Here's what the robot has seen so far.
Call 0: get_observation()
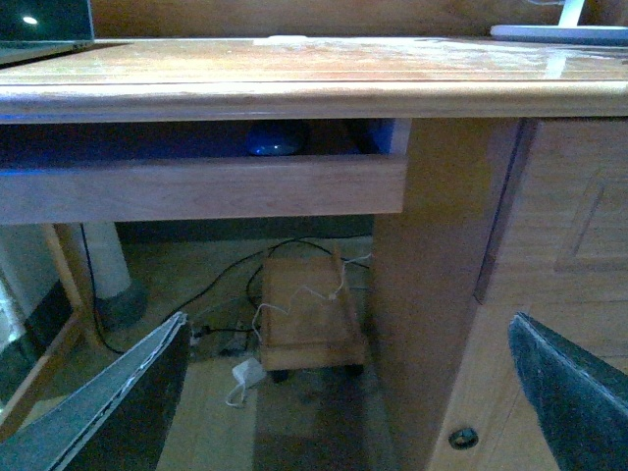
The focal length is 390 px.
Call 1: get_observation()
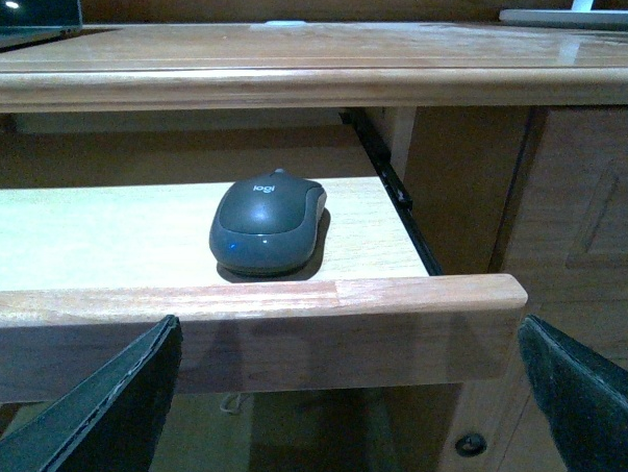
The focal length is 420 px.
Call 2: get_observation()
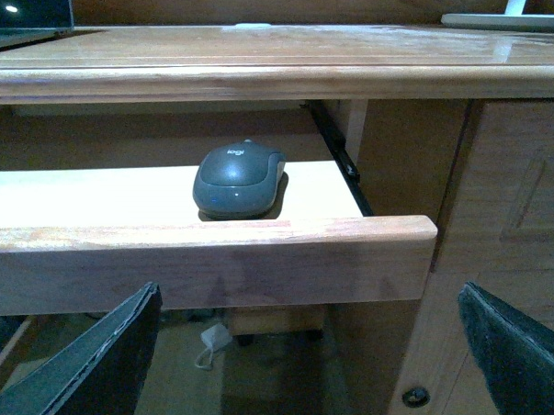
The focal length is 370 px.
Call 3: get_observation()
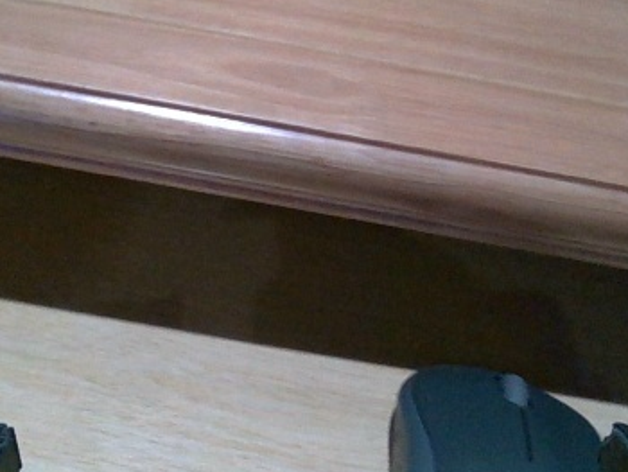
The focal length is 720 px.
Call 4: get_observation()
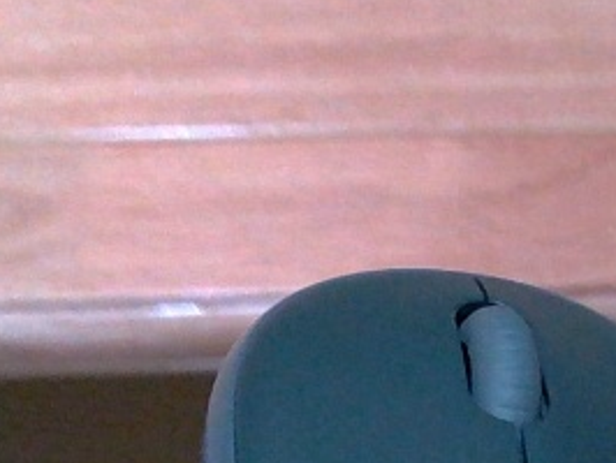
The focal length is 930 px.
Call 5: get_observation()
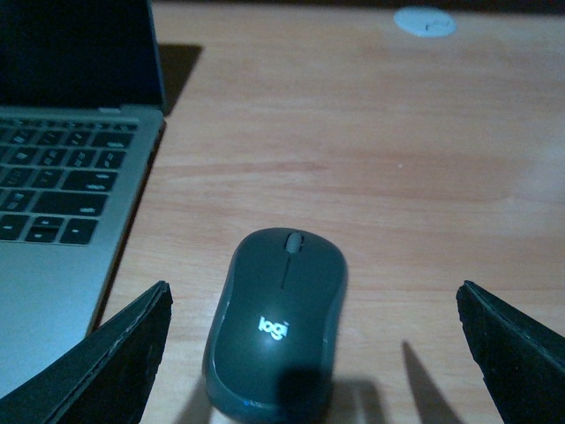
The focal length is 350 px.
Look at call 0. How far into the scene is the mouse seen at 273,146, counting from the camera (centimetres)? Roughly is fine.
The estimated depth of the mouse seen at 273,146 from the camera is 32 centimeters.
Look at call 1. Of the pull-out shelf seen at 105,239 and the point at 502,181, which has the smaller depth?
Comparing the pull-out shelf seen at 105,239 and the point at 502,181, the smaller distance from the camera belongs to the pull-out shelf seen at 105,239.
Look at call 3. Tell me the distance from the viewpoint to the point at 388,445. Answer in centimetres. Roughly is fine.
The depth of the point at 388,445 is 21 centimeters.
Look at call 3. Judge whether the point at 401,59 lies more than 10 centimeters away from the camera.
Yes.
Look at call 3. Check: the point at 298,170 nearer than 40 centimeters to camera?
Yes.
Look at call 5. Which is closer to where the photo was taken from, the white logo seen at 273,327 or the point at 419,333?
In the depth comparison of the white logo seen at 273,327 and the point at 419,333, the closer one is the white logo seen at 273,327.
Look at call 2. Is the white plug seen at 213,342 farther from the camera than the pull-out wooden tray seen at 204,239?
Yes.
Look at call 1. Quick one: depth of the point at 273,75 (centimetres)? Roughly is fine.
Relative to the camera, the point at 273,75 sits at a depth of 29 centimeters.
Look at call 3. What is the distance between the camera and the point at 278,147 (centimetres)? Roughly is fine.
The range from the camera to the point at 278,147 is 19 centimeters.
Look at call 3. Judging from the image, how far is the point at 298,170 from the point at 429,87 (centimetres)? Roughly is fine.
The point at 298,170 and the point at 429,87 sit about 6 centimeters from each other.
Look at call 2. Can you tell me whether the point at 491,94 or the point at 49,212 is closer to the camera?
Of the point at 491,94 and the point at 49,212, the lower depth value goes to the point at 49,212.
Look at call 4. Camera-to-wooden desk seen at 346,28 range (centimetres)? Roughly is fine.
The estimated depth of the wooden desk seen at 346,28 from the camera is 23 centimeters.
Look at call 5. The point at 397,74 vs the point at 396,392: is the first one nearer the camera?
No.
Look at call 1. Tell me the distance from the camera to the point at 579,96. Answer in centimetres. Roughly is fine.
From where the picture was taken, the point at 579,96 is about 32 centimeters away.
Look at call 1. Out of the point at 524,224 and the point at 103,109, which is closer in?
Of the point at 524,224 and the point at 103,109, the one in front from the camera's view is the point at 103,109.
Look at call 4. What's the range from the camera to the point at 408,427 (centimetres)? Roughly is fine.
Measured from the camera, the point at 408,427 is 8 centimeters away.
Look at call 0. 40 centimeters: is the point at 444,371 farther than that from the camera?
Yes.
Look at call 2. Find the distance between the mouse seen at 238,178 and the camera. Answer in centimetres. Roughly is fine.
The z-distance from the camera to the mouse seen at 238,178 is 23 centimeters.
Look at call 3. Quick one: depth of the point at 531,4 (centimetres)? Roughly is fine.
The point at 531,4 is at a depth of 28 centimeters.
